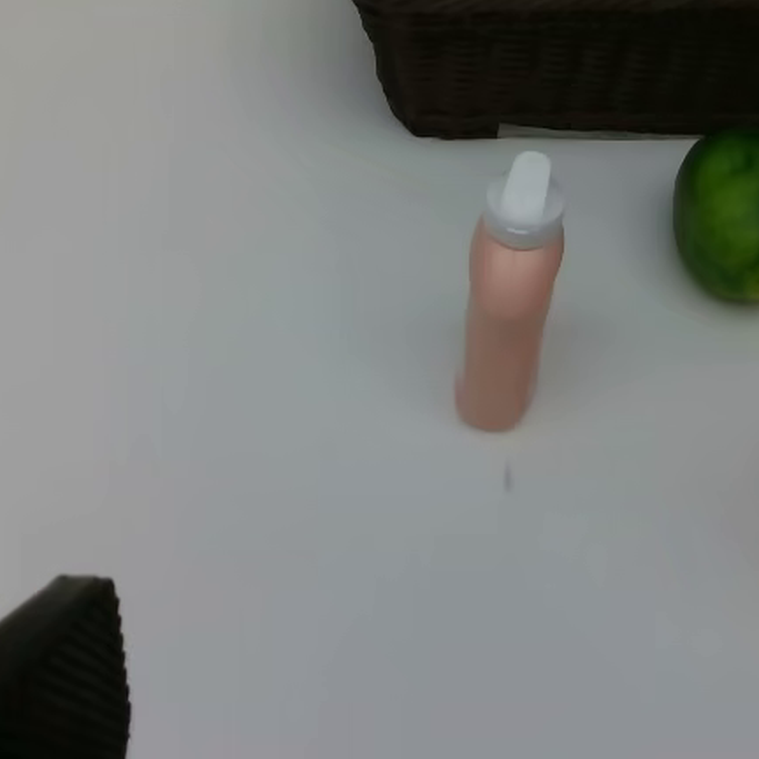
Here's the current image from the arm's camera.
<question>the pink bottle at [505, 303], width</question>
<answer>2.9 centimetres</answer>
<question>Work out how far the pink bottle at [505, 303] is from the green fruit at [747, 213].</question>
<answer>13.5 centimetres</answer>
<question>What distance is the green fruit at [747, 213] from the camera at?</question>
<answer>44.2 centimetres</answer>
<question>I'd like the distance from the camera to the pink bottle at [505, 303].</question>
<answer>36.7 centimetres</answer>
